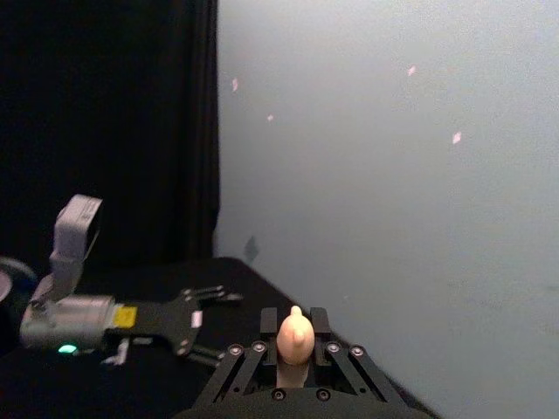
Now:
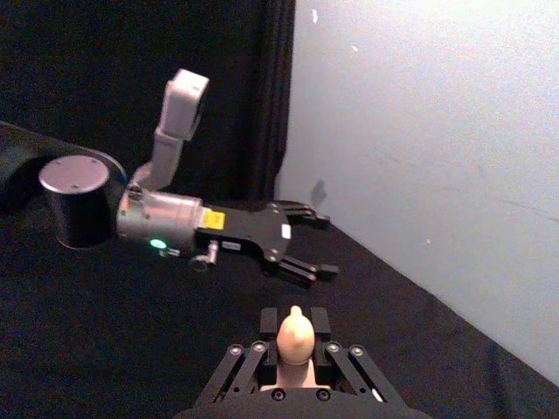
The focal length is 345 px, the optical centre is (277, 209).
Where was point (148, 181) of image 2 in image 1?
[52, 293]
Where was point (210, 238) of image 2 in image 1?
[120, 337]
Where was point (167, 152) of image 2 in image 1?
[65, 269]
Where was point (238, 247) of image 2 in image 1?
[149, 341]
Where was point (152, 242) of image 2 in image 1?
[61, 348]
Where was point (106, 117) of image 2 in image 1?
[29, 190]
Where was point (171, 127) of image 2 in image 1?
[65, 252]
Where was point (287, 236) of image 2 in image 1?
[197, 324]
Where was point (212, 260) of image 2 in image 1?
[122, 361]
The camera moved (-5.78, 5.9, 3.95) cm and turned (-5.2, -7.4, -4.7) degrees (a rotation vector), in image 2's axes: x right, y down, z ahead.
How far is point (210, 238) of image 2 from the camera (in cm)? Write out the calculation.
Match in image 1: (120, 337)
Lens distortion: small
Corrected for the turn = (120, 337) rotated by (5.2, 7.4, 4.7) degrees = (167, 287)
Disparity in y = 287 - 238 = 49 px
Pixels from centre = 287 - 209 = 78 px
Depth = (focal length * move down - pixels from centre * move ahead) / disparity = (345 * 5.9 - 78 * 3.95) / 49 = (2035.5 - 308.1) / 49 = 1727.4 / 49 = 35.3 cm
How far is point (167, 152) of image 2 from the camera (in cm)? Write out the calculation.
Match in image 1: (65, 269)
Lens distortion: small
Corrected for the turn = (65, 269) rotated by (5.2, 7.4, 4.7) degrees = (121, 220)
Disparity in y = 220 - 152 = 68 px
Pixels from centre = 220 - 209 = 11 px
Depth = (focal length * move down - pixels from centre * move ahead) / disparity = (345 * 5.9 - 11 * 3.95) / 68 = (2035.5 - 43.45) / 68 = 1992.05 / 68 = 29.3 cm
